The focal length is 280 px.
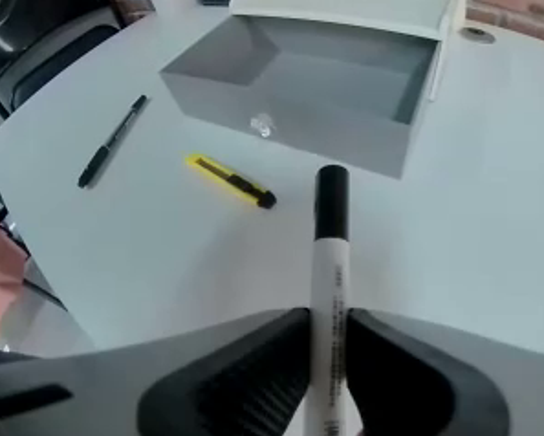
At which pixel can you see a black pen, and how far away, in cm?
(114, 138), 29.1 cm

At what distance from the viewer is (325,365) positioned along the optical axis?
0.368 ft

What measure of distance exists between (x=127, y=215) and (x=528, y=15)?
2.051 feet

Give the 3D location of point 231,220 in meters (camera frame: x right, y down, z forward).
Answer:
(-0.030, 0.002, 0.209)

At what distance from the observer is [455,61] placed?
25.6 centimetres

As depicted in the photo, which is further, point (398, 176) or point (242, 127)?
point (242, 127)

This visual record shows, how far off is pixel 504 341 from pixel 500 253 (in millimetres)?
58

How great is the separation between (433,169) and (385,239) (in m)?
0.074

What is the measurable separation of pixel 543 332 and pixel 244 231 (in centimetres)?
20.9

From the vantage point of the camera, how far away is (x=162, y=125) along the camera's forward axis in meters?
0.292

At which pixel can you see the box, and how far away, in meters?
(290, 127), 0.207 meters

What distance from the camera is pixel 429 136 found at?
0.208 metres

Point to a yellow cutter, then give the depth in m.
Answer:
[231,180], 0.214 m

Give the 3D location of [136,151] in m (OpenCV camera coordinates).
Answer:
(-0.143, -0.065, 0.279)

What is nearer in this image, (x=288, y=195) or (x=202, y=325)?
(x=202, y=325)

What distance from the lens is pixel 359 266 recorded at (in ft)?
0.558

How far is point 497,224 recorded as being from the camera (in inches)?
6.13

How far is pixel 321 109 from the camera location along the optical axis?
0.560 feet

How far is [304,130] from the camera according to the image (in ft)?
0.663

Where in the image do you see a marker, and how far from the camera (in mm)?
[328, 248], 123 mm

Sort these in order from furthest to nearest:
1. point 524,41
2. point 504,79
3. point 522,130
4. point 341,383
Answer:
point 524,41 > point 504,79 > point 522,130 > point 341,383
